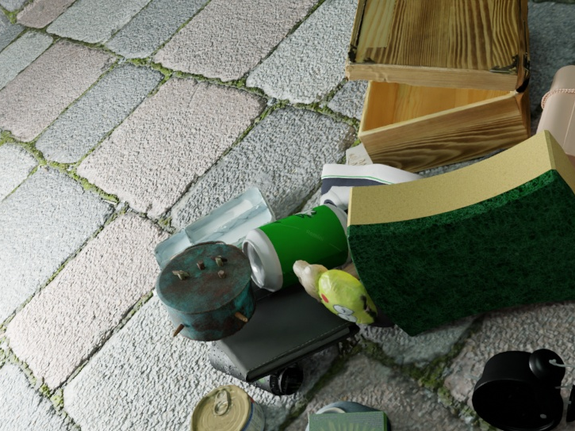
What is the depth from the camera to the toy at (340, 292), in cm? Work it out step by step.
Edges: (296, 260), (374, 322)
True size across the line of sight ≈ 12.0 cm
Size in the image = √((374 − 296)² + (322 − 260)²) = 100 px
Focal length ≈ 730 px
Depth = focal length × true size ÷ size in the image = 730 × 12.0 ÷ 100 = 87.6 cm
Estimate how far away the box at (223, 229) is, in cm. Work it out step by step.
Edges: (160, 268), (267, 203)
True size across the line of sight ≈ 19.3 cm
Size in the image = √((267 − 160)² + (268 − 203)²) = 125 px
Depth = focal length × true size ÷ size in the image = 730 × 19.3 ÷ 125 = 112.7 cm
